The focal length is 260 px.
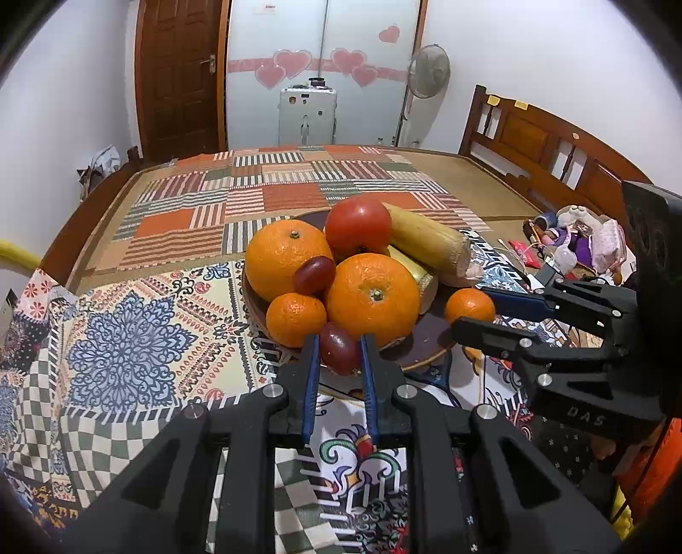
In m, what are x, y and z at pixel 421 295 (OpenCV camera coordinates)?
(0.058, 0.015, 0.185)

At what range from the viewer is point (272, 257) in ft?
0.544

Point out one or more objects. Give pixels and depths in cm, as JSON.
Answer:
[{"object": "dark red grape", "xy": [339, 352], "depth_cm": 11.4}, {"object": "table", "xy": [171, 239], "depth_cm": 55.1}, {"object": "dark plate", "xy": [426, 341], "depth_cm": 17.7}, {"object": "red tomato", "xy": [358, 226], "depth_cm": 17.6}]

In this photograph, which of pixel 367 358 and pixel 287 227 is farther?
pixel 287 227

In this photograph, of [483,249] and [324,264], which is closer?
[324,264]

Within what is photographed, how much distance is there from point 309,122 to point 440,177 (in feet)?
3.081

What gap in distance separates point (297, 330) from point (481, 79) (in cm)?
185.0

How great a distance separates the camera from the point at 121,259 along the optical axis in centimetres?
48.0

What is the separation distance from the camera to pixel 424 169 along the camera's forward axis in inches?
42.94

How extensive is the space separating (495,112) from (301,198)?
1.324 meters

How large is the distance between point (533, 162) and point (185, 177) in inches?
64.00

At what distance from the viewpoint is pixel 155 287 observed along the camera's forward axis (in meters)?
0.211

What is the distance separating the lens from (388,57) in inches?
60.37

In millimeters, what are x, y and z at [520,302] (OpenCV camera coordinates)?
(119, 19, 145)

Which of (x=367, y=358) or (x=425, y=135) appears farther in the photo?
(x=425, y=135)

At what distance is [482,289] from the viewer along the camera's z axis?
0.544ft

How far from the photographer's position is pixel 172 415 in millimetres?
130

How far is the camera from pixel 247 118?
1.615 meters
